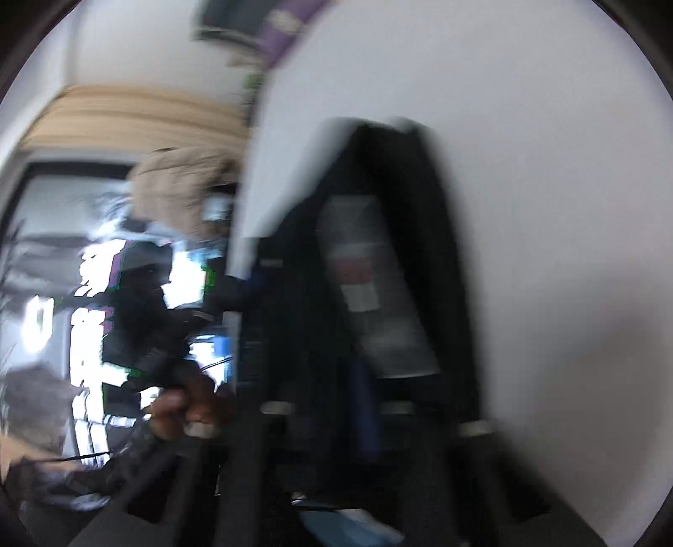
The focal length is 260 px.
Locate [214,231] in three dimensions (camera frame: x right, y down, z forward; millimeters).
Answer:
(-772, -377, 1458)

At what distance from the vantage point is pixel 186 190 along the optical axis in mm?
1248

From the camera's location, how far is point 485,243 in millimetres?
106

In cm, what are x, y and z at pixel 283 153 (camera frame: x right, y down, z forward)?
(-9.2, -23.1, 38.4)

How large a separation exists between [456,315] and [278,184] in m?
0.349

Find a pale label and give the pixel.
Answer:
(374, 290)

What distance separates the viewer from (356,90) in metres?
0.215

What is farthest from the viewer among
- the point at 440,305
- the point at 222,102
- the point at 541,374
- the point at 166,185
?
the point at 222,102

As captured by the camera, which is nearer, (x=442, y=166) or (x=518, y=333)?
(x=518, y=333)

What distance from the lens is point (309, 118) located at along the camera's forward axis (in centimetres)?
31.4

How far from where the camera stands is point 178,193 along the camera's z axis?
48.70 inches

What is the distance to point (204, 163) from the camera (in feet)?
4.293

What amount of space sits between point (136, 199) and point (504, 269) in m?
1.783

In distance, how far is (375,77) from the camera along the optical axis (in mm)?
190

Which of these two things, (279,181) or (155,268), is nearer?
(155,268)

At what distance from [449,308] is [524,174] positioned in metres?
0.073

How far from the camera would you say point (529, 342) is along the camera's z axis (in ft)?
0.275
